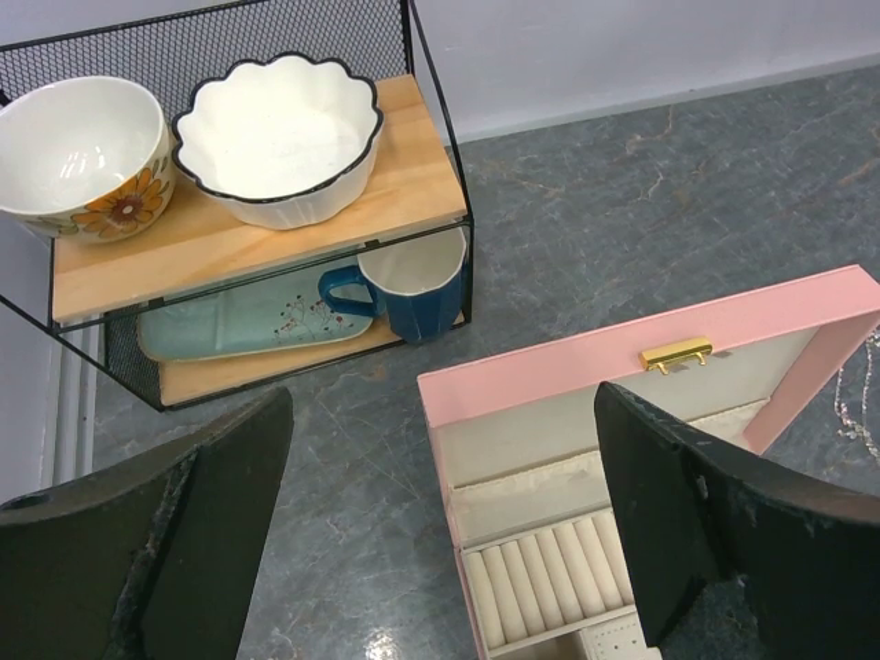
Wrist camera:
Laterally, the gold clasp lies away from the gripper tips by 9.7 centimetres to the right.
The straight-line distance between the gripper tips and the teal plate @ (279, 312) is 39.1 centimetres.
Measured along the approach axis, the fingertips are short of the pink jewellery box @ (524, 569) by 2.7 centimetres.
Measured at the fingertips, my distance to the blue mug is 30.6 centimetres.
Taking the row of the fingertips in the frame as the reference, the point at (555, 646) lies below it.
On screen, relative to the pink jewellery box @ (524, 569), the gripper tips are higher.
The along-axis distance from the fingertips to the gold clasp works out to 6.3 centimetres.
